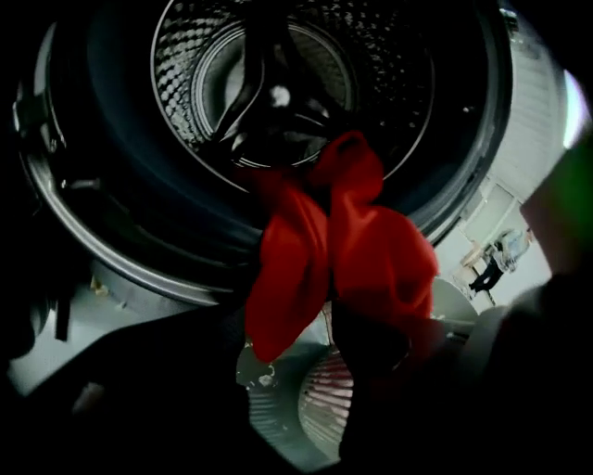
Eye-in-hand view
1. Estimate the camera's range to the spot at pixel (418,185). [centimeters] Digits only.
14.6
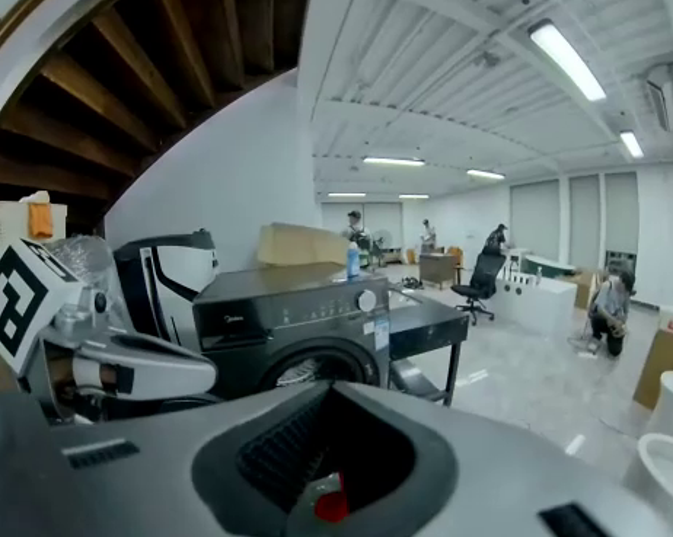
2. Estimate the camera's range to the spot at pixel (319,329). [centimeters] Digits only.
60.6
